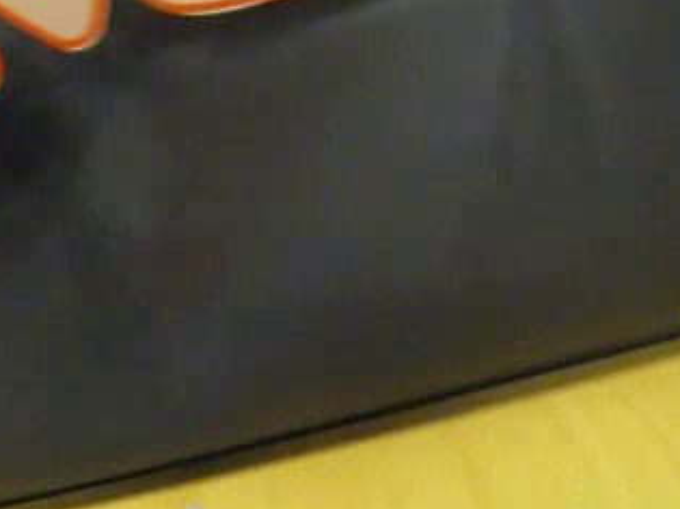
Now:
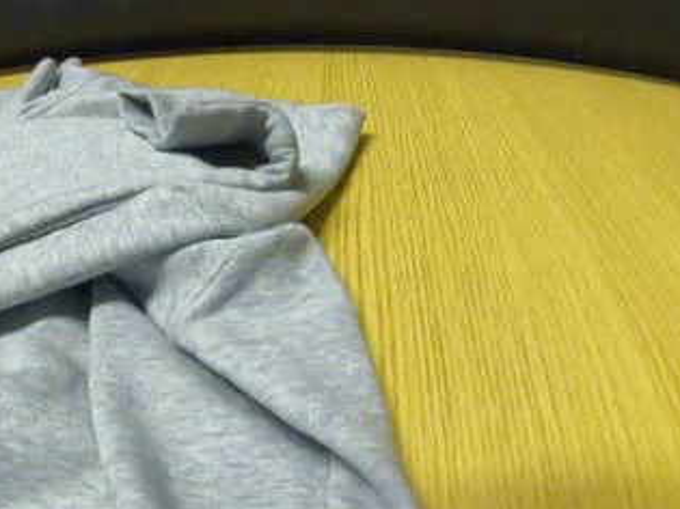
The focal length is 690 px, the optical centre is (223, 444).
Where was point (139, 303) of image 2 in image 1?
out of view
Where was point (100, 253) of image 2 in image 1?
out of view
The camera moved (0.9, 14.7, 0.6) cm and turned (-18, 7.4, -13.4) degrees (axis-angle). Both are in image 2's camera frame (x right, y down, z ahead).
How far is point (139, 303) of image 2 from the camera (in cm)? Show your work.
In image 1: out of view, so can't triangulate
Estimated depth: about 22.3 cm
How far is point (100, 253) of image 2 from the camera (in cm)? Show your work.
In image 1: out of view, so can't triangulate
Estimated depth: about 20.7 cm
